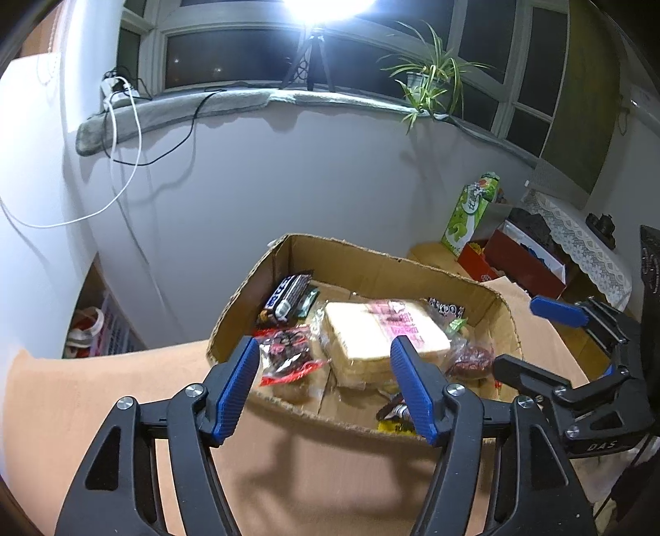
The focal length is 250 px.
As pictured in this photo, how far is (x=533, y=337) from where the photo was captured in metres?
0.27

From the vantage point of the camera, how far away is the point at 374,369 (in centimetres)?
17.3

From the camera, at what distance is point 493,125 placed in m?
1.43

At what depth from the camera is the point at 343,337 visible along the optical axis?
0.19m

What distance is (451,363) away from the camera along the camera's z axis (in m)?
0.20

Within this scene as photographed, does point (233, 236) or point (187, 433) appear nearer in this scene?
point (187, 433)

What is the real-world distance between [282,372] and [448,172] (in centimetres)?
75.1

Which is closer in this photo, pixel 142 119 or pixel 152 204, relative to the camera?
pixel 142 119

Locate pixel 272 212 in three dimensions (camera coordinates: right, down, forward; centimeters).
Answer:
(-12.5, -14.6, 57.7)

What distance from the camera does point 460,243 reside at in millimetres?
798

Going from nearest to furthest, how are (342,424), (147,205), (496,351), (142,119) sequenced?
(342,424) → (496,351) → (142,119) → (147,205)

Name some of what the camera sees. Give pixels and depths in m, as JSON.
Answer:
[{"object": "cardboard box", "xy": [371, 264], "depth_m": 0.264}]

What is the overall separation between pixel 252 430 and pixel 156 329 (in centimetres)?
72.5

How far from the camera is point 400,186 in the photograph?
65.5cm

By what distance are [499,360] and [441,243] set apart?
85.1 centimetres

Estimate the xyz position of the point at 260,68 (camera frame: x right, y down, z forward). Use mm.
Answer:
(-307, -971, 879)

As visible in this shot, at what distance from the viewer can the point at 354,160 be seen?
1.823 feet

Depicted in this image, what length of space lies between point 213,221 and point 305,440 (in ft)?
1.66
